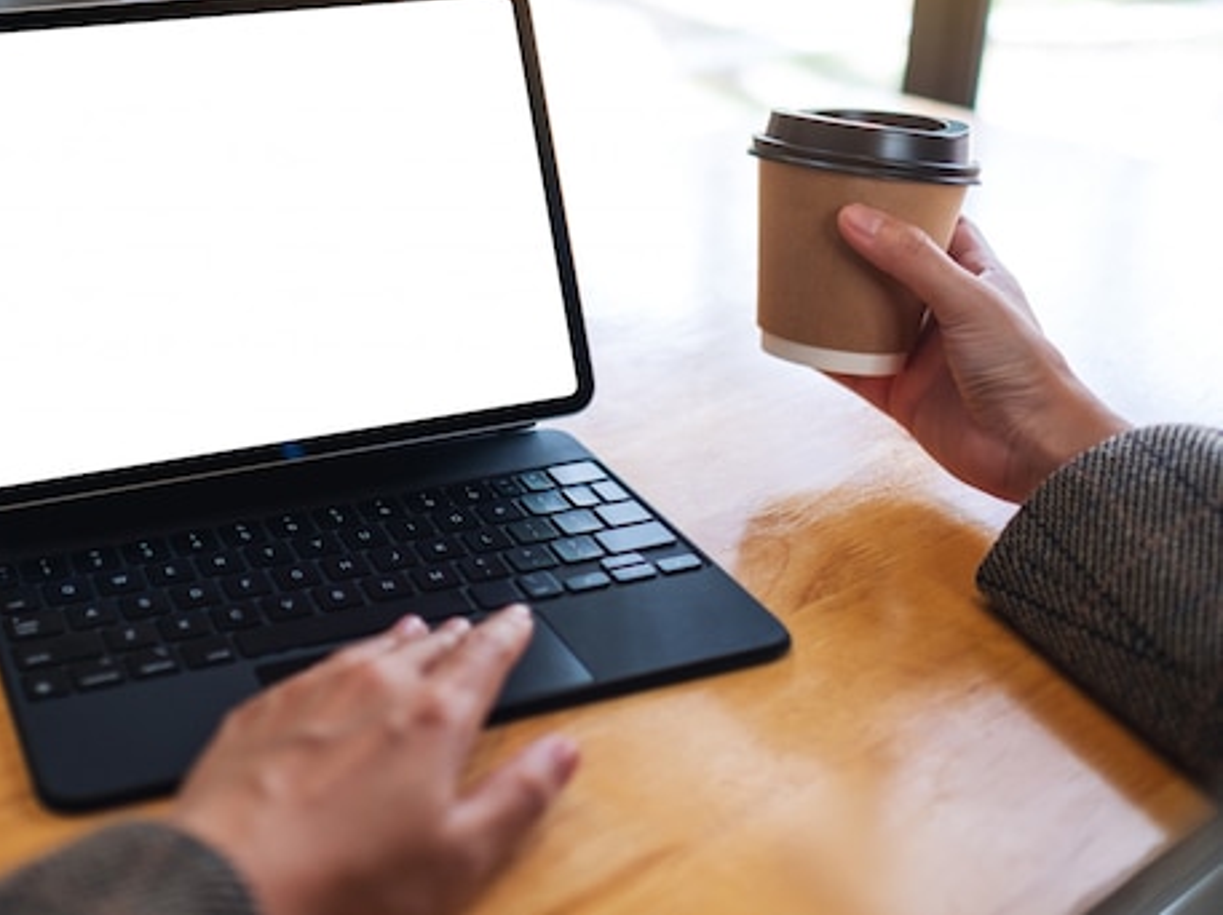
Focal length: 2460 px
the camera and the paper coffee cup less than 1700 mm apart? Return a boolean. true
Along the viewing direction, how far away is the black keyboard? about 963 mm
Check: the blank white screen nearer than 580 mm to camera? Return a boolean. false
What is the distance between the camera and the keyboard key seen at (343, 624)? about 934 mm
